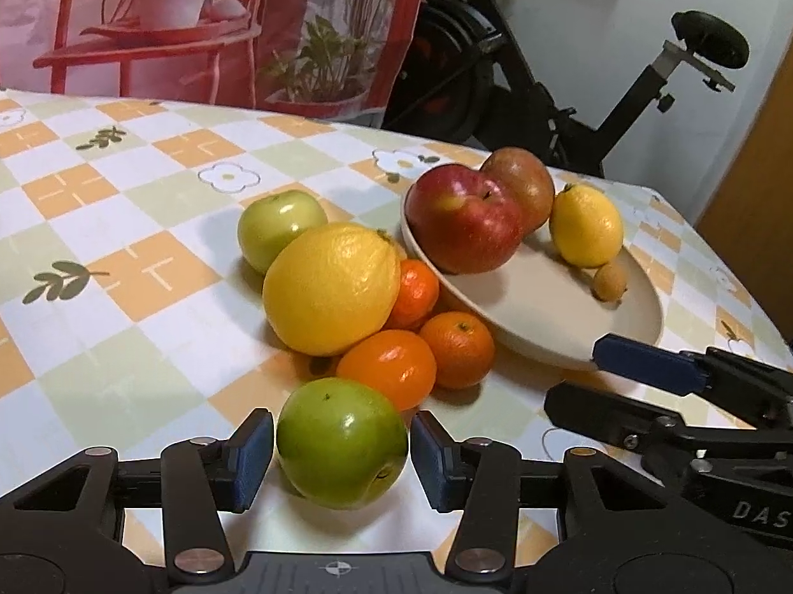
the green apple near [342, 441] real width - 0.041 m
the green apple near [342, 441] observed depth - 0.129 m
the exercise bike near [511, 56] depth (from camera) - 1.028 m
